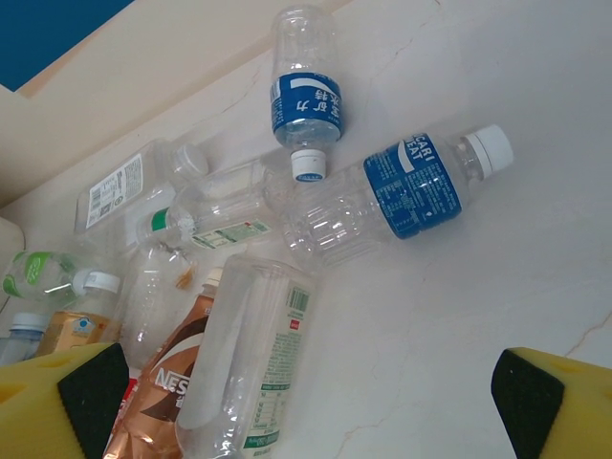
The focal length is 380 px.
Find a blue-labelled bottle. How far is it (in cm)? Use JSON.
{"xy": [304, 93], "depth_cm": 32.1}
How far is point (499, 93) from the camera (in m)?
0.297
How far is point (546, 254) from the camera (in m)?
0.236
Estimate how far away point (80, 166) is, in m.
0.593
